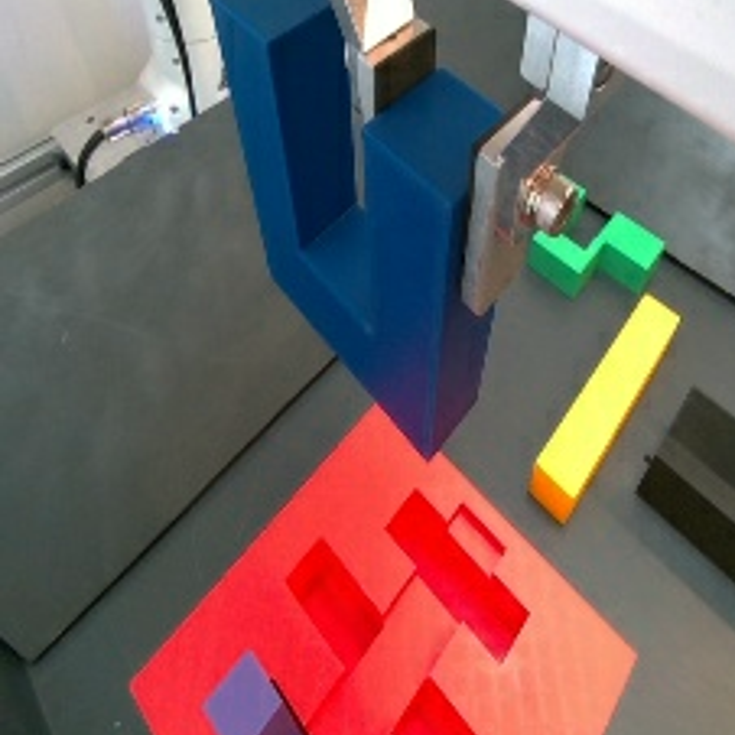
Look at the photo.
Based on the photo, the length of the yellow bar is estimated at 201 mm.
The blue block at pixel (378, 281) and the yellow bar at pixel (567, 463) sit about 302 mm from each other.
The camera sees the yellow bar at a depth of 415 mm.
